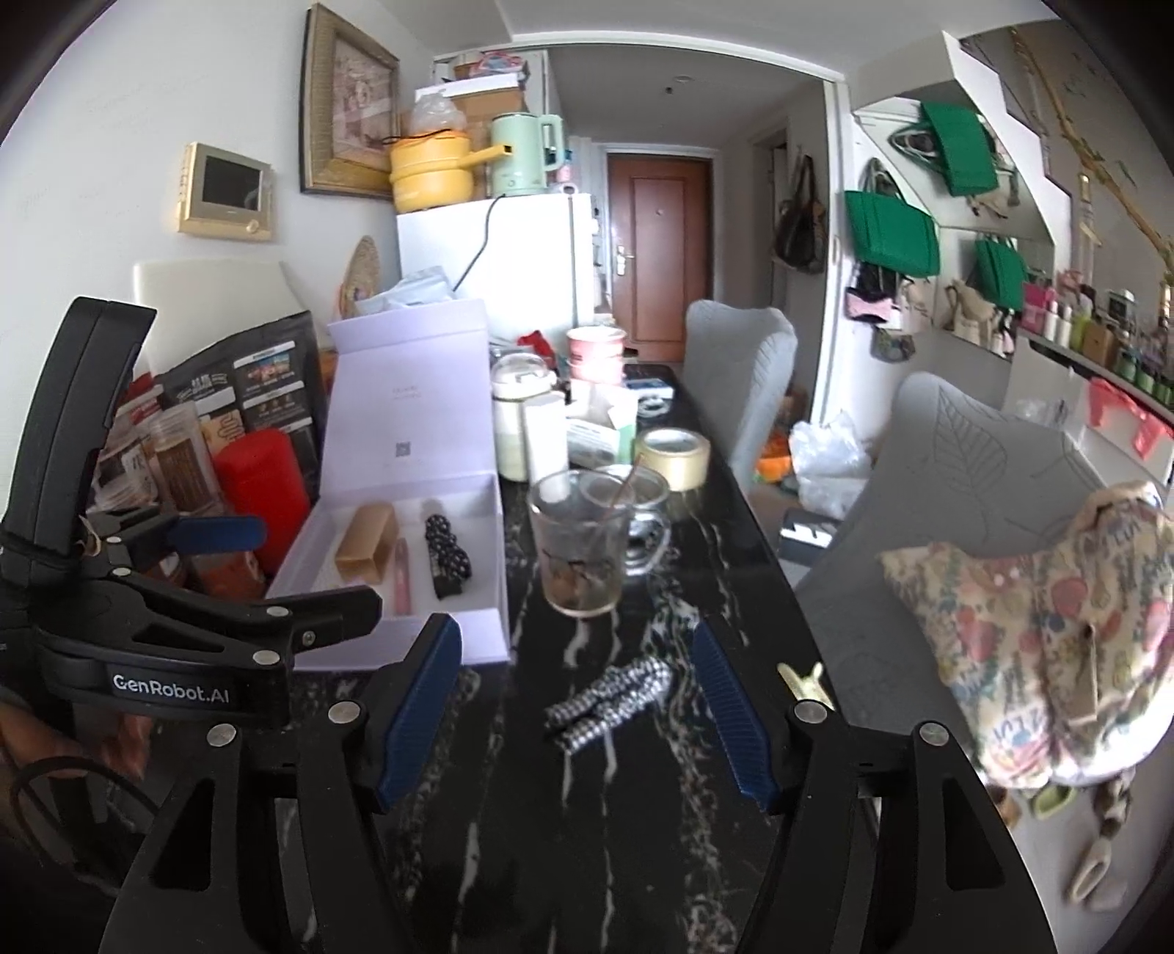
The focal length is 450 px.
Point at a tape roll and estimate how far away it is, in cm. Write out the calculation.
Pixel: (679, 455)
Endpoints: (634, 453), (707, 465)
Size in pixels = sqrt((707 - 634)**2 + (465 - 453)**2) = 74 px
Actual size ~ 9.8 cm
Depth = focal length * actual size / size in pixels = 450 * 9.8 / 74 = 59.6 cm
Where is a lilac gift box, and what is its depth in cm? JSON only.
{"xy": [409, 425], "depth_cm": 52.3}
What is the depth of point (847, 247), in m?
1.426
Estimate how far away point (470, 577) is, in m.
0.442
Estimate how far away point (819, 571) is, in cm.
56.2
